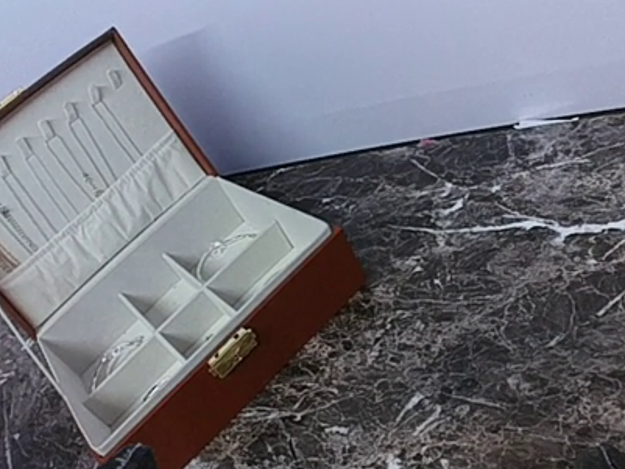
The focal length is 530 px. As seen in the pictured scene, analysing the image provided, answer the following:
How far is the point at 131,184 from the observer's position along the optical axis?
47.2 cm

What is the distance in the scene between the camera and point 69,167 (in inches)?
17.53

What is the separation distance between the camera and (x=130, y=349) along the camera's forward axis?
1.470ft

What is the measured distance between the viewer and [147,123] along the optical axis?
18.85 inches

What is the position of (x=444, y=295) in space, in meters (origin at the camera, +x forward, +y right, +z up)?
(0.369, 0.093, -0.044)

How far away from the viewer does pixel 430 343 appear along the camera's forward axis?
13.58 inches

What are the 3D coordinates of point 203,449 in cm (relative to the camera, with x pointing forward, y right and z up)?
(35.1, -7.8, -15.1)

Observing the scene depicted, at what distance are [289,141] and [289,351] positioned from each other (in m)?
0.290

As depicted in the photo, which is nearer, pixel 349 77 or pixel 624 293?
pixel 624 293

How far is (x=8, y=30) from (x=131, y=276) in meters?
0.389

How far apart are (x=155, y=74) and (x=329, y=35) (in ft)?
0.696

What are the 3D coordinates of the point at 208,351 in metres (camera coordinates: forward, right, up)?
(0.337, -0.068, -0.075)

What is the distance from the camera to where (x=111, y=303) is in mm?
457

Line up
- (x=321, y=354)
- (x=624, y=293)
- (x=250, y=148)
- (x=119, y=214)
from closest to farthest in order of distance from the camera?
(x=624, y=293)
(x=321, y=354)
(x=119, y=214)
(x=250, y=148)

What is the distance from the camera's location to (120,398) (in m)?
0.393

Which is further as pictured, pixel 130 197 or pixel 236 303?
pixel 130 197

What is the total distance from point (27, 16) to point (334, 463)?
597 millimetres

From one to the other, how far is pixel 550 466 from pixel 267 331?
0.200 metres

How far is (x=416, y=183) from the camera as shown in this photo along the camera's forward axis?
473mm

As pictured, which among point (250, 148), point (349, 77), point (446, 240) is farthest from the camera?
point (250, 148)

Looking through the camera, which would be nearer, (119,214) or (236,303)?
(236,303)

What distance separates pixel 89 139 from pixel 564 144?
426 mm

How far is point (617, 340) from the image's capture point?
285mm
